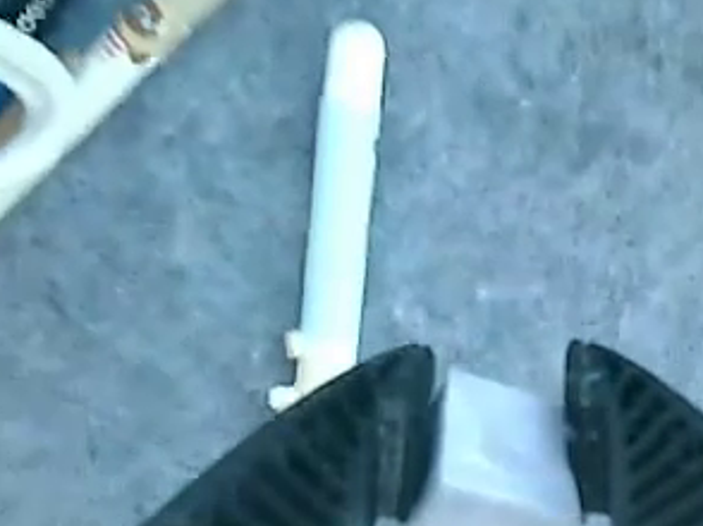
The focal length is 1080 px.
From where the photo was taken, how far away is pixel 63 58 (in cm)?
22.3

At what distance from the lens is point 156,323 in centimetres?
23.7

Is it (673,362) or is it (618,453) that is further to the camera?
(673,362)

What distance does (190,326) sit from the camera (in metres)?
0.23

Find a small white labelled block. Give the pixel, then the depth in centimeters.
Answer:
(457,520), 12.2 centimeters

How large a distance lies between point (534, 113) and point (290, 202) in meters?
0.05

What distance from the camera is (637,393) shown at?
0.12 meters

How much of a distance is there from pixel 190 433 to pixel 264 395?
0.02 meters

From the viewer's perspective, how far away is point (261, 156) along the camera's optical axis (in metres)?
0.22

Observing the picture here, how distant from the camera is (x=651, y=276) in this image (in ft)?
0.70

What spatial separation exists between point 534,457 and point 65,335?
5.61 inches

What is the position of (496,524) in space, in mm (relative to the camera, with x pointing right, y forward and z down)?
(16, 122, 29)

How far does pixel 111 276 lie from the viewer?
9.29 inches

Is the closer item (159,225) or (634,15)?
(634,15)

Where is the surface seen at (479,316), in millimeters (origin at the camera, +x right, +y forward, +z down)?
(26, 223, 11)

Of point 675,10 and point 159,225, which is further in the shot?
point 159,225

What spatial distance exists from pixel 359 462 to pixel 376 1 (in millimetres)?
122

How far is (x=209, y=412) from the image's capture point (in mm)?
239
